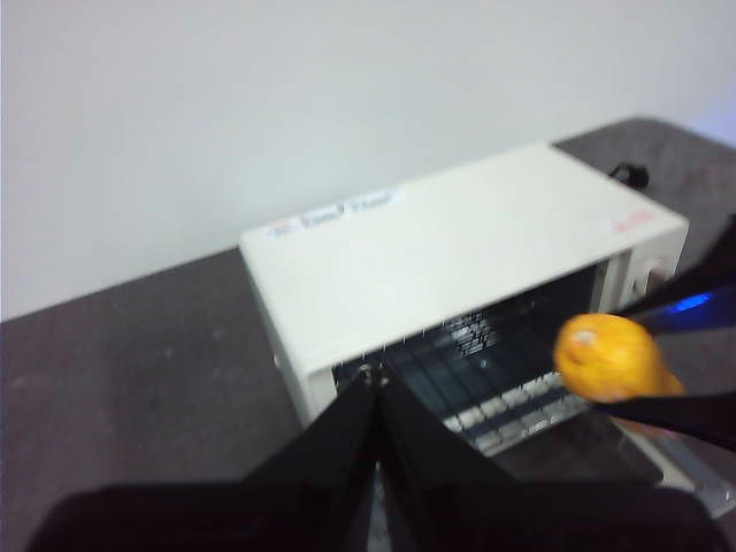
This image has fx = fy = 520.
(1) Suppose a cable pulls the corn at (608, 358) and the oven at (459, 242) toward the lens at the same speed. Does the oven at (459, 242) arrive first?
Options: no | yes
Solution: no
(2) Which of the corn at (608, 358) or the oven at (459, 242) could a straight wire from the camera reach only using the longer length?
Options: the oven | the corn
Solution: the oven
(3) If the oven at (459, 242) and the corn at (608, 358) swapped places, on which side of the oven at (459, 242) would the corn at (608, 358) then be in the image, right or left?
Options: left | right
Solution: left
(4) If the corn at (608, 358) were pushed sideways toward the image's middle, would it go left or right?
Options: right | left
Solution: left
